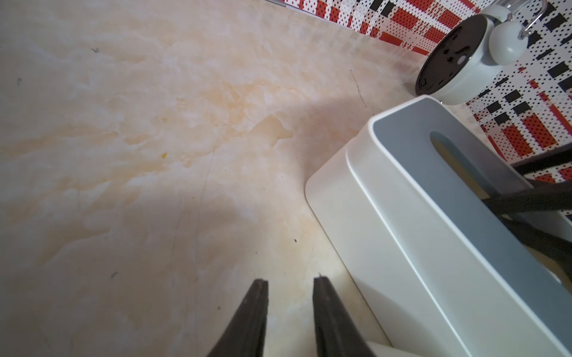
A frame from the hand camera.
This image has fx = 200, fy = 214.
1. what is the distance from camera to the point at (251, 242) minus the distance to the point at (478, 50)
-12.6 cm
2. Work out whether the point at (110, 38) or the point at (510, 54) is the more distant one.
the point at (510, 54)
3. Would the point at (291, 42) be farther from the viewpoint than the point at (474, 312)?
yes
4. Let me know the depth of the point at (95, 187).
11.8 cm
